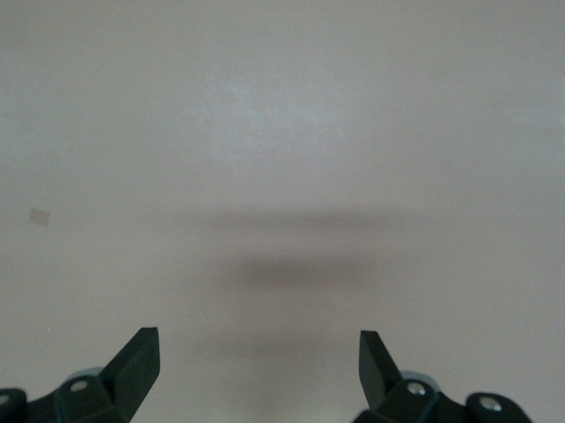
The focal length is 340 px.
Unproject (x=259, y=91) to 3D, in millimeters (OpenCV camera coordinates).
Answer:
(-39, -184, 515)

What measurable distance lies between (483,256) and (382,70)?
1.127ft

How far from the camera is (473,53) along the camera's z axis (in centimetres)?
51.0

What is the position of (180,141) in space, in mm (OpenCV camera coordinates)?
(-161, -110, 525)

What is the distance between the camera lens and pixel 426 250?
1.835ft

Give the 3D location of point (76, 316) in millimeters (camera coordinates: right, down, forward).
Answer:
(-351, 176, 571)

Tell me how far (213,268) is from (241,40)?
1.164 ft

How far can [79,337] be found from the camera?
0.577 m

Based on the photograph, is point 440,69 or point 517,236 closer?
point 440,69

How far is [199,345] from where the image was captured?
1.908 feet

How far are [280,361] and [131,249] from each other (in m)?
0.314

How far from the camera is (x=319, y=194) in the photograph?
54.2 centimetres

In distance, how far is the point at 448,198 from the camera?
0.546 meters

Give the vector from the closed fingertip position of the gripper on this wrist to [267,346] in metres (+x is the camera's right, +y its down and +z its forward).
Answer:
(-0.018, 0.170, 0.420)

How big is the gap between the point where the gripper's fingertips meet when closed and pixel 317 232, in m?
0.394

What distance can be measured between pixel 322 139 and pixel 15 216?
505mm

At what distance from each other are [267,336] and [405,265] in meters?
0.261

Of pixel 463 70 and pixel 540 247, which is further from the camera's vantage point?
pixel 540 247

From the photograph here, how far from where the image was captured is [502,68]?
51.4cm

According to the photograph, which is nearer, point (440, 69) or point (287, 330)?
point (440, 69)

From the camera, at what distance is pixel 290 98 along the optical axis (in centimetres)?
51.7

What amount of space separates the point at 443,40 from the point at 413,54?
4.8cm

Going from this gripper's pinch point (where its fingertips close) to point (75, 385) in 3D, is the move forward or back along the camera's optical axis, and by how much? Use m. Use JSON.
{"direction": "back", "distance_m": 0.059}

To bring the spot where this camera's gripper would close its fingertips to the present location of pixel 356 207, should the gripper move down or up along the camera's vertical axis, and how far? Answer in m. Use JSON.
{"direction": "up", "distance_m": 0.068}

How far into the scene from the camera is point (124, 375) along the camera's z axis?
11.8cm
